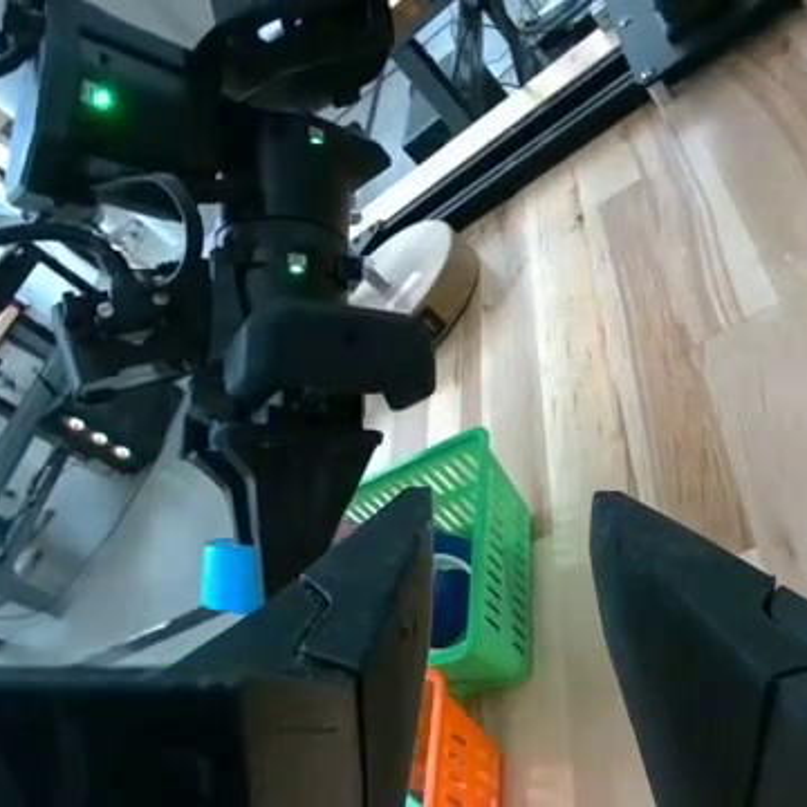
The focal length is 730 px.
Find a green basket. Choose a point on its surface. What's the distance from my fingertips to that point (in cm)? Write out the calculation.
Where the fingertips would meet: pixel (520, 537), depth ≈ 11.0 cm
Green basket: pixel (483, 588), depth ≈ 29.6 cm
Ahead = object depth - fingertip depth = 29.6 - 11.0 = 18.6 cm
Right of the fingertips ≈ 0.2 cm
Down from the fingertips ≈ 5.3 cm
Total distance = √(ahead² + right² + down²) = √(18.6² + 0.2² + 5.3²) = 19.3 cm
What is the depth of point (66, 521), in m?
3.28
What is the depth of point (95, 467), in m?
3.44
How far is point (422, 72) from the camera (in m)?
1.59
